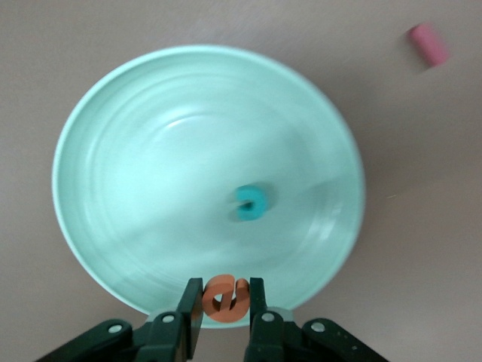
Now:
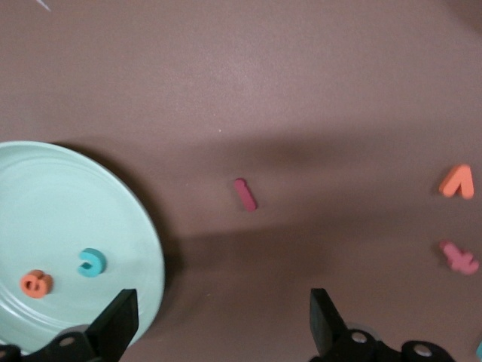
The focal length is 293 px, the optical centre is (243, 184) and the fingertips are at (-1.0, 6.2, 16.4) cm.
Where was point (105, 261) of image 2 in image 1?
[270, 193]
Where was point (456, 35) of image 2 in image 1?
out of view
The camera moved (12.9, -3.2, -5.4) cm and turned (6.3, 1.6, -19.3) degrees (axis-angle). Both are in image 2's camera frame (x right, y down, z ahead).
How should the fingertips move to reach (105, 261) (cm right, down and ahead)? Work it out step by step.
Same point in image 1: (270, 193)
Lens distortion: small
Without the rotation = (270, 193) rotated by (-6.3, -1.6, 19.3) degrees = (252, 232)
Shift in x = 252 - 105 = 147 px
Pixels from centre = 252 - 243 = 9 px
Depth = (focal length * move right - pixels from centre * move ahead) / shift = (293 * 12.9 - 9 * (-5.4)) / 147 = (3779.7 - (-48.6)) / 147 = 3828.3 / 147 = 26.0 cm
Right of the camera = (x - centre x) * depth / focal length = (105 - 243) * 26.0 / 293 = -12.2 cm
Down from the camera = (y - centre y) * depth / focal length = (261 - 184) * 26.0 / 293 = 6.8 cm
From the fingertips = (right, down, depth) - fingertips = (-12.2, 6.8, 26.0) - (-1.0, 6.2, 16.4) = (-11.2, 0.6, 9.6) cm
Between the fingers? no
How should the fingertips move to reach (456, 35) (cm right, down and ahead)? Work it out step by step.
Same point in image 1: out of view, so can't triangulate
Estimated depth ≈ 20.0 cm
Right of the camera ≈ 14.7 cm
Down from the camera ≈ -10.3 cm
From the fingertips = (right, down, depth) - fingertips = (14.7, -10.3, 20.0) - (-1.0, 6.2, 16.4) = (15.7, -16.5, 3.6) cm
Between the fingers? no
